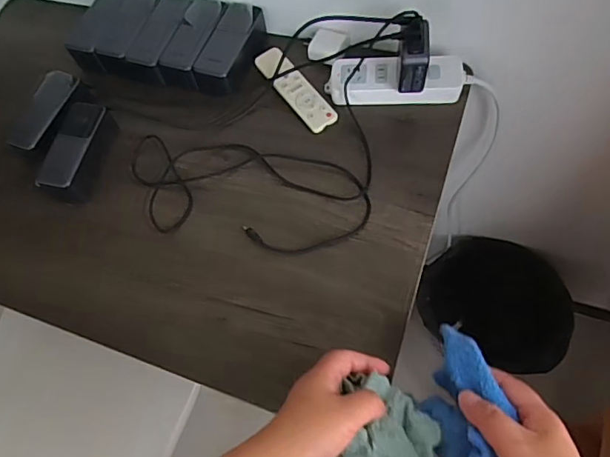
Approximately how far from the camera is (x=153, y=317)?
56.2 centimetres

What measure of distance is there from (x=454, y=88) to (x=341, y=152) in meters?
0.161

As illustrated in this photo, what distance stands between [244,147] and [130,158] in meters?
0.160

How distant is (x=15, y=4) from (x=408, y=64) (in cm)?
69.1

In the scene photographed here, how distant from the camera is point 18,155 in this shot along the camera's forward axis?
633 mm

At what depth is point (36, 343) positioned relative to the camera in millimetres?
855

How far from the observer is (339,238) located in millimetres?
575

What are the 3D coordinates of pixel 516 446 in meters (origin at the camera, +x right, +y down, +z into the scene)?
(0.150, 0.155, 0.362)

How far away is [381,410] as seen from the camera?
15.78 inches

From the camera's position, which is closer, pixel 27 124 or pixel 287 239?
pixel 287 239

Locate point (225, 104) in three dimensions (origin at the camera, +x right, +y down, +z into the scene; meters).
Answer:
(-0.112, -0.174, 0.678)

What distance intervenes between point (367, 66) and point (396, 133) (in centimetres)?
9.4

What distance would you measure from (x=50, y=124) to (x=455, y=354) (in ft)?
1.881

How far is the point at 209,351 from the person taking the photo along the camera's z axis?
20.99 inches

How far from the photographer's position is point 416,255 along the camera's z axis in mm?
557

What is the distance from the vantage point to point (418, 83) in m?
0.589

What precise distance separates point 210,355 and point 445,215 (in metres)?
0.584

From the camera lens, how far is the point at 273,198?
60.7 centimetres

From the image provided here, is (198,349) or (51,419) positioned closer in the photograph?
(198,349)

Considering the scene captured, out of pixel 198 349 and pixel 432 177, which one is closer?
pixel 198 349

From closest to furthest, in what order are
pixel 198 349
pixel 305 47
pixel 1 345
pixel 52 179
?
pixel 198 349, pixel 52 179, pixel 305 47, pixel 1 345

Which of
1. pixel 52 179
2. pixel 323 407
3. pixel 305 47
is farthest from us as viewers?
pixel 305 47

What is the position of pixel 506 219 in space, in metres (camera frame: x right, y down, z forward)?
(0.402, -0.018, 1.023)
